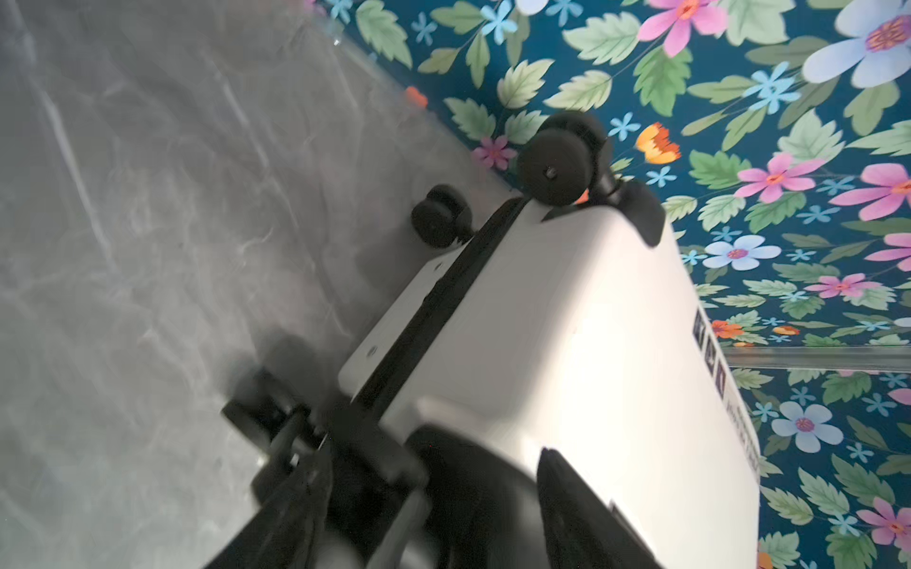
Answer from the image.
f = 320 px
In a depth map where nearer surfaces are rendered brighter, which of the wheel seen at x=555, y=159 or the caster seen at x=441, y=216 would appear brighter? The wheel
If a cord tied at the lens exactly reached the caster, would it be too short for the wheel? No
